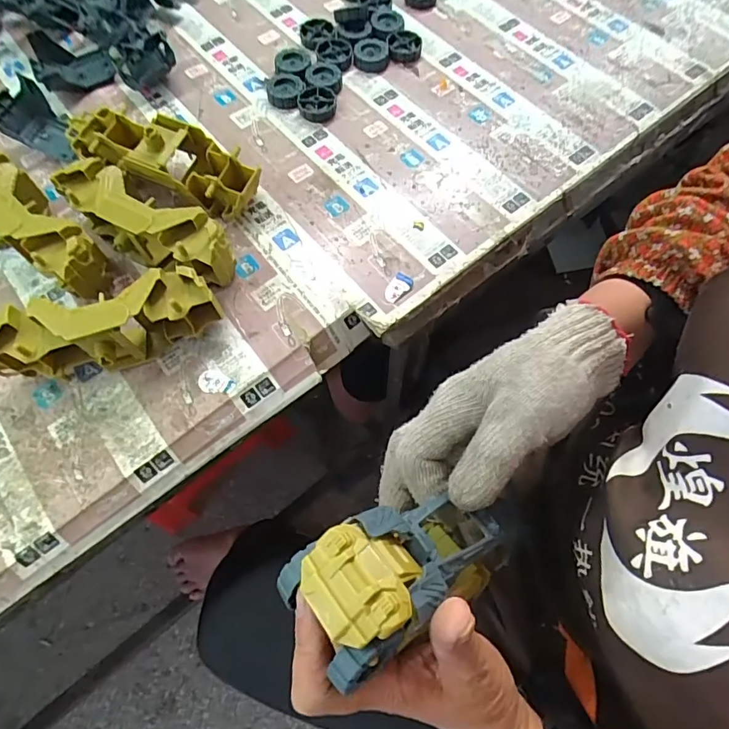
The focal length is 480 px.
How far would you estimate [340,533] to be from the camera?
23.6 cm

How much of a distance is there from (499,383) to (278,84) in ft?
1.327

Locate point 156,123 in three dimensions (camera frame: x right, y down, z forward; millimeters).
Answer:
(-185, -214, 432)

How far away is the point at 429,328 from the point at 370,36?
0.327 m

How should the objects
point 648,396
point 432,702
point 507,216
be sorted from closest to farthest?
1. point 432,702
2. point 648,396
3. point 507,216

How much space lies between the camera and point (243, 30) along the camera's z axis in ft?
1.753

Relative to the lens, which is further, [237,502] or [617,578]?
[237,502]

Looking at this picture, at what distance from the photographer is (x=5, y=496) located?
36.3cm

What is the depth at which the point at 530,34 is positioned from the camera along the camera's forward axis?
0.546 meters

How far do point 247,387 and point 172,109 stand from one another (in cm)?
31.8

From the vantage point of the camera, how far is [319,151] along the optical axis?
1.572 ft

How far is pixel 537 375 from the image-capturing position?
27.0cm

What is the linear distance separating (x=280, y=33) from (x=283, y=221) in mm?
247

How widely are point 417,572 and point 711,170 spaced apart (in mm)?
339

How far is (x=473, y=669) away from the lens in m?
0.242

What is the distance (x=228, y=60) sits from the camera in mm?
523

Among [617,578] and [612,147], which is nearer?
[617,578]

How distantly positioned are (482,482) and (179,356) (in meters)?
0.268

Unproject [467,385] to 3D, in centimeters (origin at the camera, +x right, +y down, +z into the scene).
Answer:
(6.3, 1.3, 28.8)

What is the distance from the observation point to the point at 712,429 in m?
0.242

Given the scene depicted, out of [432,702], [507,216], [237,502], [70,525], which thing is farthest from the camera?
[237,502]

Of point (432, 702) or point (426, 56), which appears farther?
point (426, 56)

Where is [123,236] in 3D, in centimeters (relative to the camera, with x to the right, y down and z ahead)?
(-19.7, -10.4, 39.7)
